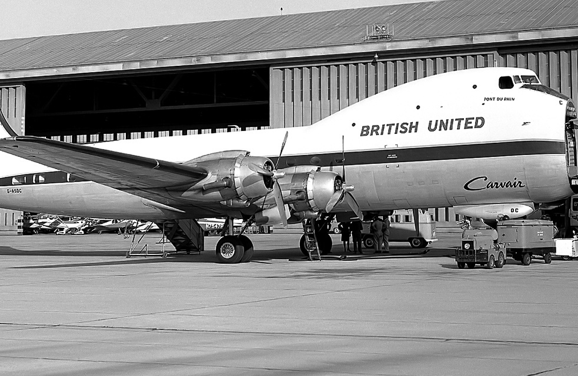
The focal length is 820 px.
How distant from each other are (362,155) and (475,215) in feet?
13.7

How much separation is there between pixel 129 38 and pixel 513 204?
40.6m

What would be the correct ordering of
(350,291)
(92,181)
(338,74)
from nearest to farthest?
1. (350,291)
2. (92,181)
3. (338,74)

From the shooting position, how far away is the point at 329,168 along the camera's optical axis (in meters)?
27.6

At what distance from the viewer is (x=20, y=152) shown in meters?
25.9

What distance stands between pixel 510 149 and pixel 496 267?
159 inches

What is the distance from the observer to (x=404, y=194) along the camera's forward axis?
88.8ft

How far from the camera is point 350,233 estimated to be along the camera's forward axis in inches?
1461

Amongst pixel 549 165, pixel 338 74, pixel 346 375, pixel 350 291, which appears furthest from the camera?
pixel 338 74

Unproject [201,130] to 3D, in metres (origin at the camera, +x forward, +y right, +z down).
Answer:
(71.73, -7.70, -5.05)

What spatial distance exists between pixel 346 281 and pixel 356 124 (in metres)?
9.76

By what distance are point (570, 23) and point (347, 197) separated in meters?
22.9

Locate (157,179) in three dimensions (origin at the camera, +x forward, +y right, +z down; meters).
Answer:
(26.18, -4.21, -0.28)

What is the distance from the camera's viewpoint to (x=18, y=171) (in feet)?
105

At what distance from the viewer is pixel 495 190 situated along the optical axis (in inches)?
1014

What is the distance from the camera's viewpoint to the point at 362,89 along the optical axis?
47294 millimetres

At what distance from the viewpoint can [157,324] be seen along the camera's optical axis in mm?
12293

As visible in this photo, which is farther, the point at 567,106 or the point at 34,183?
the point at 34,183

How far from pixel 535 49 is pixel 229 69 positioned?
18.7 metres

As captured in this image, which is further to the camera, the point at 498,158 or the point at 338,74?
the point at 338,74

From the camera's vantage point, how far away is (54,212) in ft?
104

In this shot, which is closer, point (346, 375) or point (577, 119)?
point (346, 375)

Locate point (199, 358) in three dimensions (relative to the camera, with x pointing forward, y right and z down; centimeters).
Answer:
(910, -99, 188)
